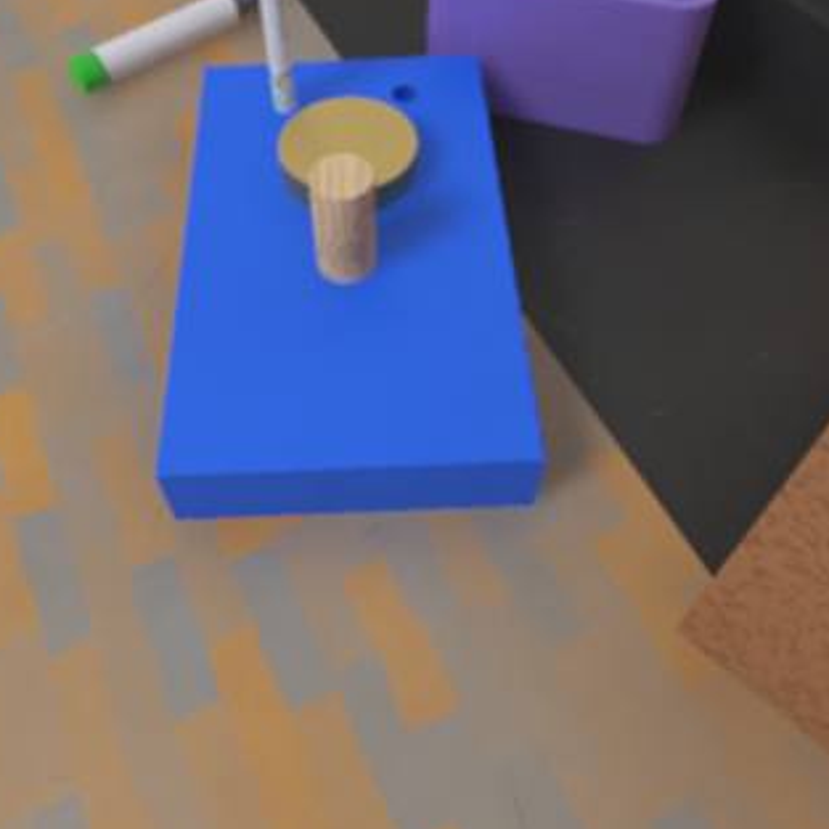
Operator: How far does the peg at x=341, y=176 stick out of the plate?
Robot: 0.04 meters
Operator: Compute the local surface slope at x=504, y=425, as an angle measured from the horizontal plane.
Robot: 0 deg
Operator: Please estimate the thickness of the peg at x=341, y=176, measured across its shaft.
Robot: 0.02 meters
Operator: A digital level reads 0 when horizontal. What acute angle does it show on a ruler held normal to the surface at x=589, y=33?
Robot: 0 deg
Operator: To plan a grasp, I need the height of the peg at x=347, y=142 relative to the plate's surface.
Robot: 0.01 meters
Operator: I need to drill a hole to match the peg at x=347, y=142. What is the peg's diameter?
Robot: 0.05 meters
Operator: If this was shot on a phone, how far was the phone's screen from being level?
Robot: 31 deg
